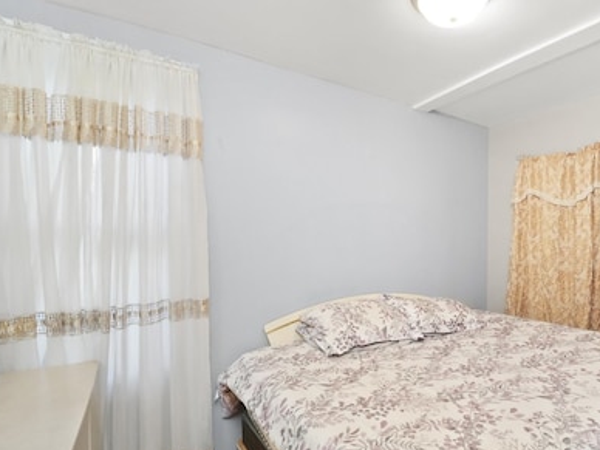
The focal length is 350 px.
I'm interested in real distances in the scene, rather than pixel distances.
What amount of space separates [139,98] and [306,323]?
150 cm

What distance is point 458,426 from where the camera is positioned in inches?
40.8

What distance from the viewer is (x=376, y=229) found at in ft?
8.68

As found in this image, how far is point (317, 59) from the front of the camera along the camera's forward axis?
223 centimetres

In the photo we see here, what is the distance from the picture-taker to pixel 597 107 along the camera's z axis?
230cm

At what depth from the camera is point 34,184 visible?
179 cm

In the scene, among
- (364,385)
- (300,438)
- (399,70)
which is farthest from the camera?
(399,70)

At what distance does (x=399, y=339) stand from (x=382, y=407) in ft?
2.82

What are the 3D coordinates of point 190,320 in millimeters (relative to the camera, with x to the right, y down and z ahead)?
(-533, 514, 1956)

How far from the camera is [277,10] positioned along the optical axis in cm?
181

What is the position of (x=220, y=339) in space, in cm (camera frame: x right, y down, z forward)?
(-42, 68, 212)

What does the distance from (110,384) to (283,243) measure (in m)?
1.13

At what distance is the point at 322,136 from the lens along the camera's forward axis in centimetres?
247

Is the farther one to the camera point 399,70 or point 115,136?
point 399,70

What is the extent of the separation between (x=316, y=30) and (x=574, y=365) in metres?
2.15

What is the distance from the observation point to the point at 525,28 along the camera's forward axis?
5.57ft

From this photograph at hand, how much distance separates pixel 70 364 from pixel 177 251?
0.66 metres

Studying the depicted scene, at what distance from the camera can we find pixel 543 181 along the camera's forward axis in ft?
8.50

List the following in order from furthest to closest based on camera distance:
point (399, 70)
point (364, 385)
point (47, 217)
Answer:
point (399, 70)
point (47, 217)
point (364, 385)

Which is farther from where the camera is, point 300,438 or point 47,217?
point 47,217

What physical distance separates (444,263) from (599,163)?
1418 mm

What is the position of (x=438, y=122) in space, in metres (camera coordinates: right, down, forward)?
(1.27, -0.91, 2.96)

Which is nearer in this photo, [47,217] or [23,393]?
[23,393]
